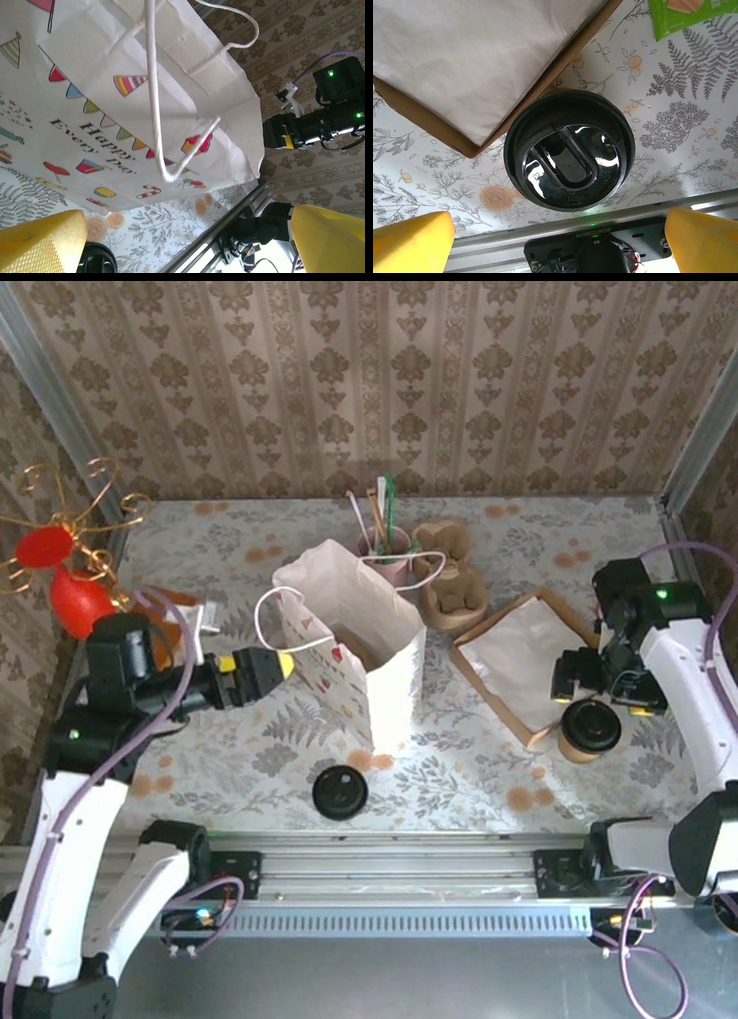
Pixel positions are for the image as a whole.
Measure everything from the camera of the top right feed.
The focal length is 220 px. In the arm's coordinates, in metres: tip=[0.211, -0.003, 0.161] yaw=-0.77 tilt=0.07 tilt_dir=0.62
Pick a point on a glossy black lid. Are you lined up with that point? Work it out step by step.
Glossy black lid: at (570, 156)
Spot straight below the gripper: (557, 166)
Gap right in the image ≈ 0.007 m
Gap up in the image ≈ 0.007 m
Image right, in the arm's axes = (cos(yaw), sin(yaw)) = (cos(-0.77), sin(-0.77)) = (0.718, -0.696)
Image up, in the arm's axes = (-sin(yaw), cos(yaw)) = (0.696, 0.718)
Move = gap right · image right + gap up · image up = 0.007 · (0.718, -0.696) + 0.007 · (0.696, 0.718) = (0.010, 0.000) m
New position = tip + move = (0.211, -0.003) + (0.010, 0.000) = (0.221, -0.003) m
Distance to move = √(0.010² + 0.000²) = 0.010 m
Lined up (within 0.02 m)? 0.010 < 0.02, so yes
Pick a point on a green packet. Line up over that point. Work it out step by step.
Green packet: at (686, 14)
Spot straight below the gripper: (557, 166)
Gap right in the image ≈ 0.117 m
Gap up in the image ≈ 0.095 m
Image right, in the arm's axes = (cos(yaw), sin(yaw)) = (cos(-0.77), sin(-0.77)) = (0.718, -0.696)
Image up, in the arm's axes = (-sin(yaw), cos(yaw)) = (0.696, 0.718)
Move = gap right · image right + gap up · image up = 0.117 · (0.718, -0.696) + 0.095 · (0.696, 0.718) = (0.150, -0.013) m
New position = tip + move = (0.211, -0.003) + (0.150, -0.013) = (0.361, -0.016) m
Distance to move = √(0.150² + (-0.013)²) = 0.151 m
Lined up before the move (within 0.02 m)? 0.151 ≥ 0.02, so no
